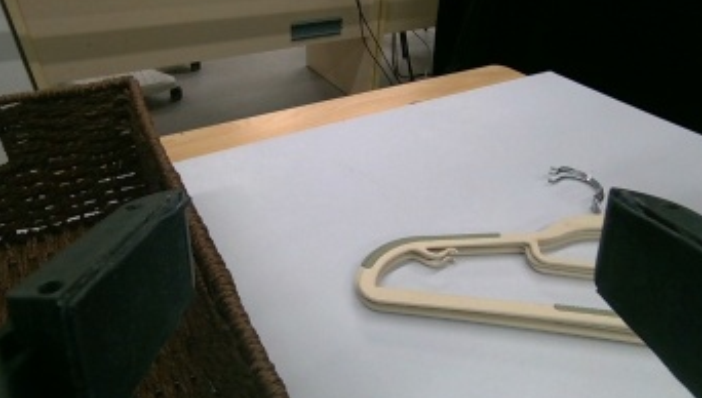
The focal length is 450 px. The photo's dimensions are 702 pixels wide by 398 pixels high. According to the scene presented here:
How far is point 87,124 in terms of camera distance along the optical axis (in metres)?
0.33

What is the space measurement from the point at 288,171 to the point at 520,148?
26.8 centimetres

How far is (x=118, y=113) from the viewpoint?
335 mm

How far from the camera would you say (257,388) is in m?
0.14

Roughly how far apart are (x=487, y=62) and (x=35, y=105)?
4.822ft

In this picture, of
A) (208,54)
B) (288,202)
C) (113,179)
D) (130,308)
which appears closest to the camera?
(130,308)

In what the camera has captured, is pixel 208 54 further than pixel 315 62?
No

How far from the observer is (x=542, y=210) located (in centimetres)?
42.2

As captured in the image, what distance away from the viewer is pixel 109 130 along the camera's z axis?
339mm

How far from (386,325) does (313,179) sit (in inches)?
7.14

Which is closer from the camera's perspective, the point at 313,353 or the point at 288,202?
the point at 313,353

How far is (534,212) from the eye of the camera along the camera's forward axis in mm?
420

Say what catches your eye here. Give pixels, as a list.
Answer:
- hanger (487,275)

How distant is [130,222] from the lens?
0.255ft

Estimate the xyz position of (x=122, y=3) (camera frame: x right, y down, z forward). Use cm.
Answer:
(-66.3, -56.8, 125.3)

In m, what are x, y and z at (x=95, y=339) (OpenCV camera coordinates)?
(-0.036, 0.020, 0.062)

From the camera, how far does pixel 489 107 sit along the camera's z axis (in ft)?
1.96

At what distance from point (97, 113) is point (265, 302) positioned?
189mm
